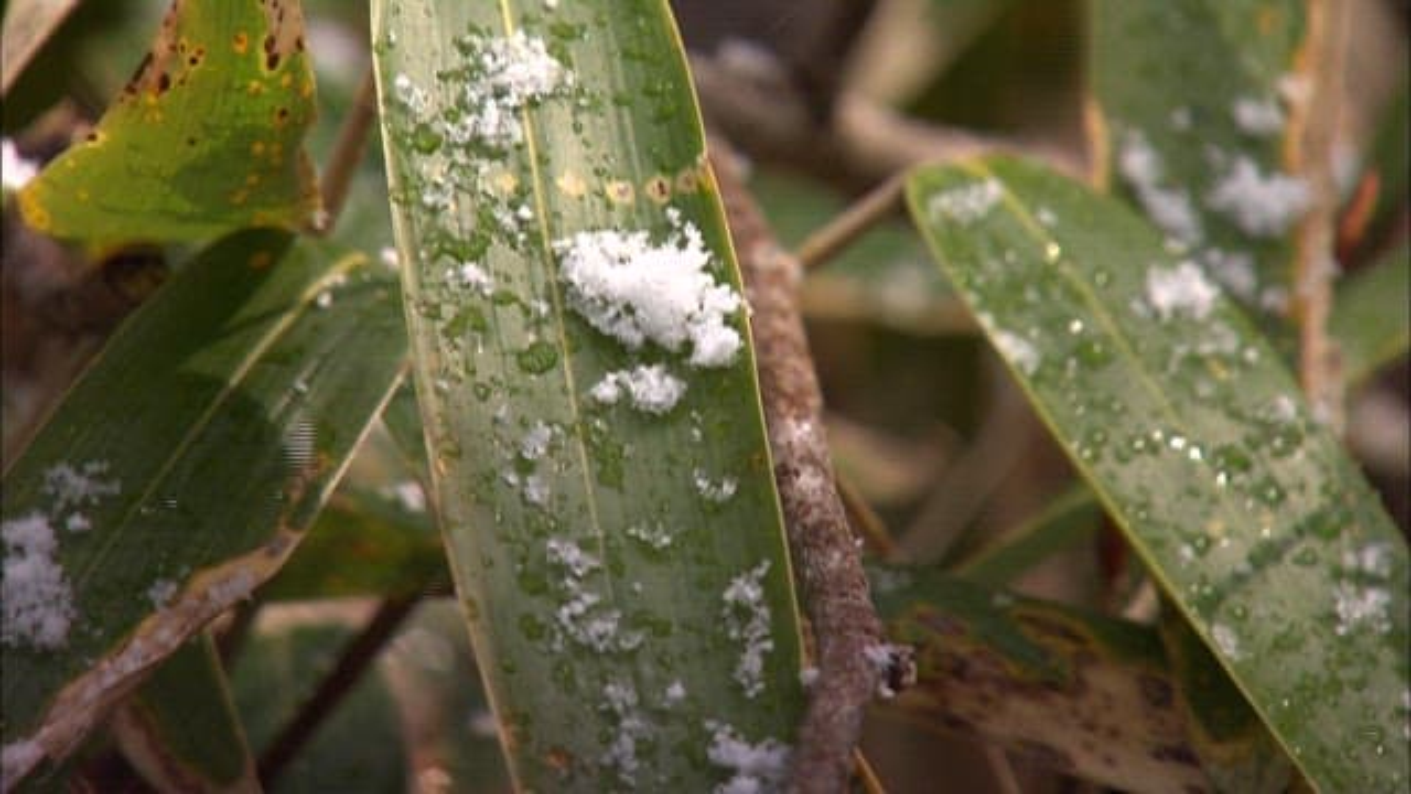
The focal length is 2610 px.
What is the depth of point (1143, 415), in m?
0.369
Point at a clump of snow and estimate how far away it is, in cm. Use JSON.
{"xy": [651, 290], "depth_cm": 32.5}
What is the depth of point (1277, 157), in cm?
43.1
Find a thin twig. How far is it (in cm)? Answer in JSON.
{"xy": [845, 135], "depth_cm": 54.7}
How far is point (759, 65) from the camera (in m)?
0.546
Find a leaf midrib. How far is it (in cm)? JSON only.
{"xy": [217, 404], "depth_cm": 35.6}
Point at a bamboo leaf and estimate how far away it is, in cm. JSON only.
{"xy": [1374, 314], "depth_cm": 45.4}
